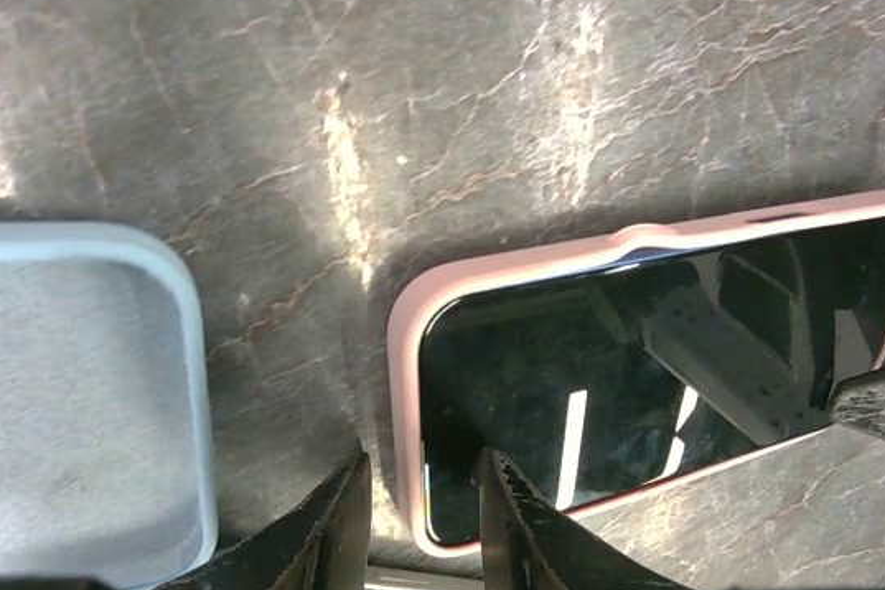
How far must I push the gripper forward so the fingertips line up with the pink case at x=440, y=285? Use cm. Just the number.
1.4

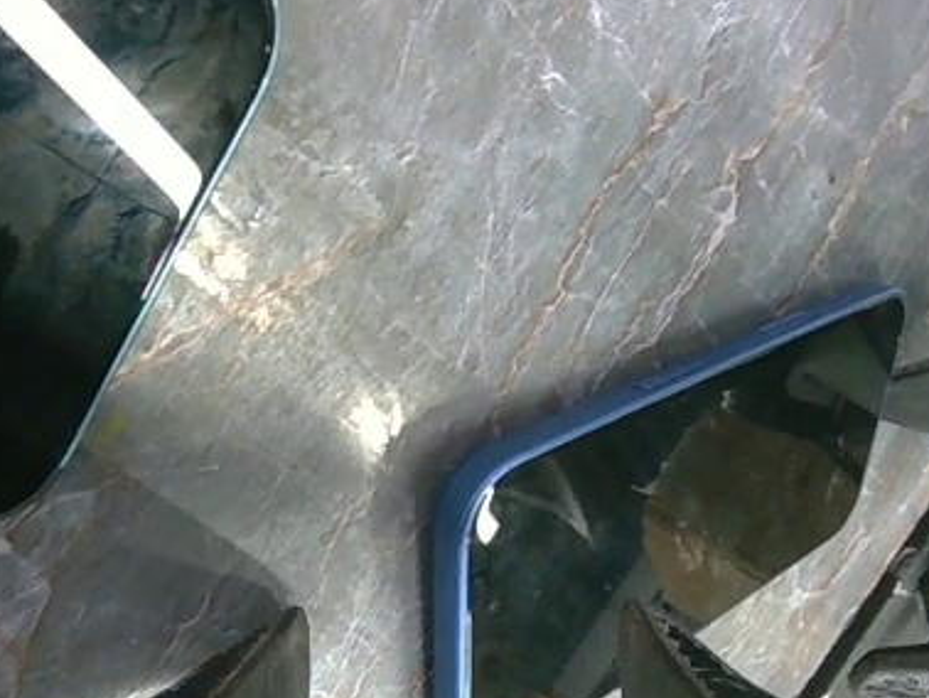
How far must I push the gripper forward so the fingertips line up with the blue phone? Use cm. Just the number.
4.5

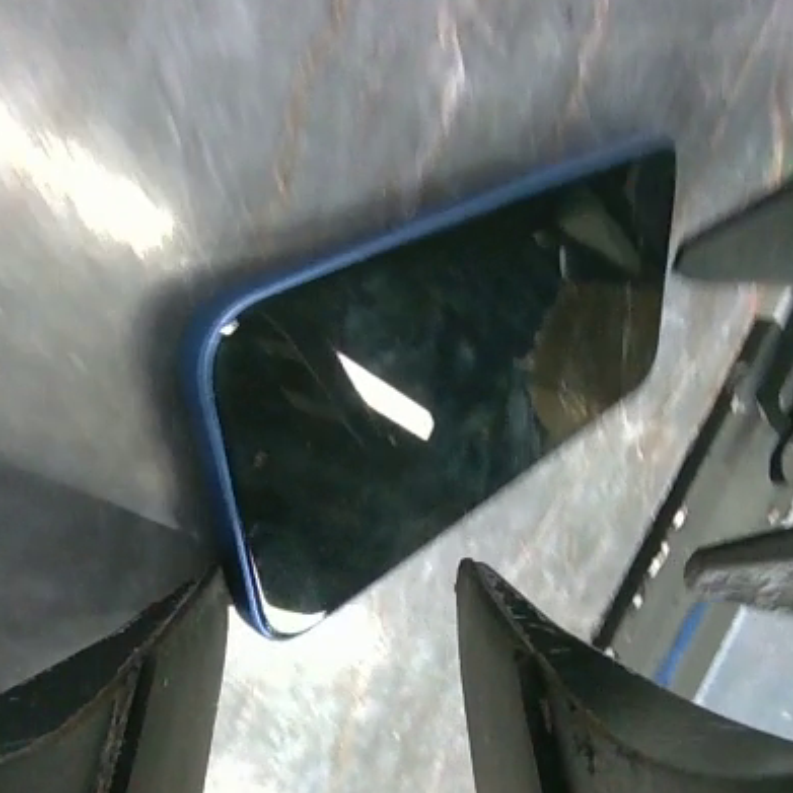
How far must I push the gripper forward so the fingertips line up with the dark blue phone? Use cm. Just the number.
3.3

